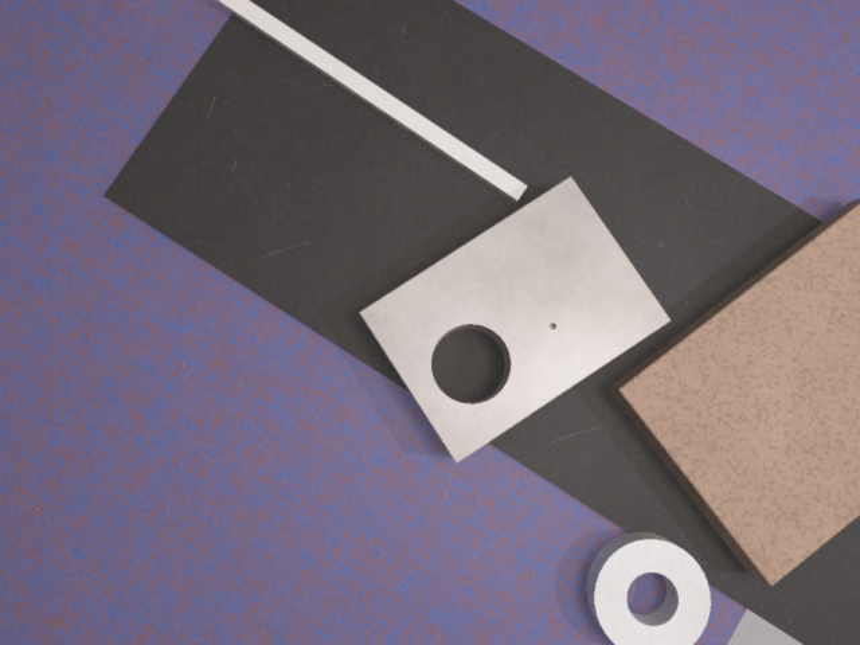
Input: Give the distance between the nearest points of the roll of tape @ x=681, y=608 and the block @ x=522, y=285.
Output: 4 in
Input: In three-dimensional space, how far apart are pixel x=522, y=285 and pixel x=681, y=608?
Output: 9 in
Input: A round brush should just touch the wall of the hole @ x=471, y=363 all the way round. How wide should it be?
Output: 2 in
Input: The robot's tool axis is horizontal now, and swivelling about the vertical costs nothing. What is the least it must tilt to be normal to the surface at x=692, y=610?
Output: 90°
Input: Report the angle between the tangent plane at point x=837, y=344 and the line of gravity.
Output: 90°
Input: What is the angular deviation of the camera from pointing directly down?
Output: 6°
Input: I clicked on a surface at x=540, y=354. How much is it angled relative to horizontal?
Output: 0°
